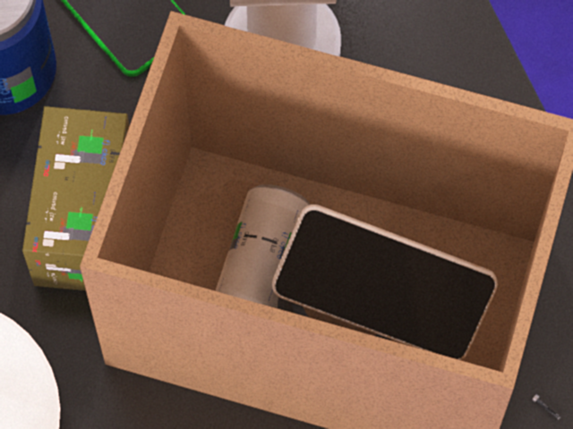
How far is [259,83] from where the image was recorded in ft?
5.03

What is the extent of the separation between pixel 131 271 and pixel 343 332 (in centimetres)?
14.8

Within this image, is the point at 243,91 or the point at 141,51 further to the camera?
the point at 141,51

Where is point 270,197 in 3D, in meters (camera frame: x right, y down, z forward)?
(-0.012, -0.013, 1.613)

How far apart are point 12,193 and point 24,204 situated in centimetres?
1.4

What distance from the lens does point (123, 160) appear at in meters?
1.45

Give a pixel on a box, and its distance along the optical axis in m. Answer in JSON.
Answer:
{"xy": [69, 190], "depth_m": 1.589}

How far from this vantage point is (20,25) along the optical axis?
158.1 centimetres

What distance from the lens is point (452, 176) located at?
1.59 metres

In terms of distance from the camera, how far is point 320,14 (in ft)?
5.56

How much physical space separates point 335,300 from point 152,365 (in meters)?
0.15

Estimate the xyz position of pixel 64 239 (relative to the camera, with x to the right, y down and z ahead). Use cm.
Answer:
(-16.5, 1.8, 157.4)

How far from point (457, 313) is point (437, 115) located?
5.87 inches

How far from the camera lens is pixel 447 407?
4.814 ft

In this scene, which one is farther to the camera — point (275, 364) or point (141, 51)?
point (141, 51)

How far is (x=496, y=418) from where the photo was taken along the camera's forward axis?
145.7cm

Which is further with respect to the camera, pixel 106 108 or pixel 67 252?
pixel 106 108

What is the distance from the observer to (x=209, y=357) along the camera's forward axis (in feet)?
5.00
